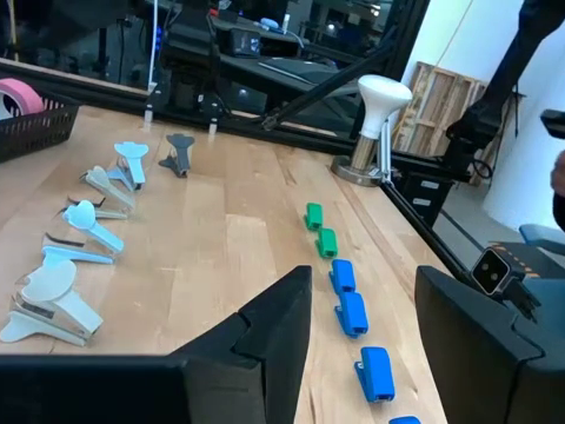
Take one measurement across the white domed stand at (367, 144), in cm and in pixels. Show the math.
True size ≈ 18.9 cm
Edge pixels: (355, 183), (388, 79)
Apparent size = √((388 - 355)² + (183 - 79)²) = 109 px
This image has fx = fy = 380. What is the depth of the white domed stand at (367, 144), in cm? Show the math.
Depth = focal length · true size / apparent size = 380 · 18.9 / 109 = 65.9 cm
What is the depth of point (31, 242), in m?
0.32
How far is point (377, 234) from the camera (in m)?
0.55
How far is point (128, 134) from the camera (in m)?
0.58
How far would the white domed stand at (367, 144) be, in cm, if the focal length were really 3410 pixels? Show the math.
Depth = focal length · true size / apparent size = 3410 · 18.9 / 109 = 591.3 cm
